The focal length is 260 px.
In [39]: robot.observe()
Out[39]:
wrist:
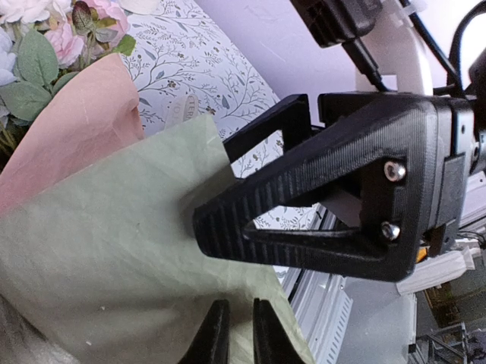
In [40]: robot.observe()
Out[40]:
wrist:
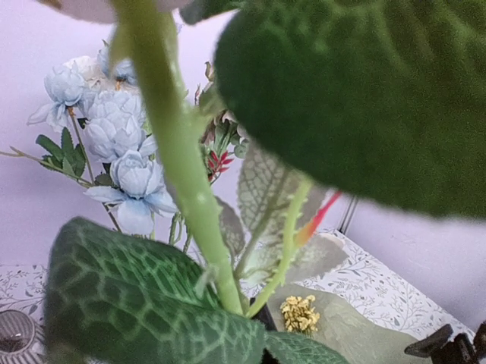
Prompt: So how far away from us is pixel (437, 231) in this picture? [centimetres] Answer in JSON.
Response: {"estimate_cm": 66}

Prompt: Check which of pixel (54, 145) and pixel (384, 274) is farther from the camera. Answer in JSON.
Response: {"estimate": "pixel (384, 274)"}

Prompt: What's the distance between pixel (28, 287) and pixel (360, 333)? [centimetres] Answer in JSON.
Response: {"estimate_cm": 73}

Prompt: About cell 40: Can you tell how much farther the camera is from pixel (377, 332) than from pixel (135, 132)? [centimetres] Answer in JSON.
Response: {"estimate_cm": 27}

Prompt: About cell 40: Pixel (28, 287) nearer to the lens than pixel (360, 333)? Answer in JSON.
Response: {"estimate": true}

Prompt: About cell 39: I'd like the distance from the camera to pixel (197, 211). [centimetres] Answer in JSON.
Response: {"estimate_cm": 8}

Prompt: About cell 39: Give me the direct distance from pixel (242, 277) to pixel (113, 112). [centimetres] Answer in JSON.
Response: {"estimate_cm": 15}

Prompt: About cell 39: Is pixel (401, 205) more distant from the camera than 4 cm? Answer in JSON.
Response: {"estimate": true}

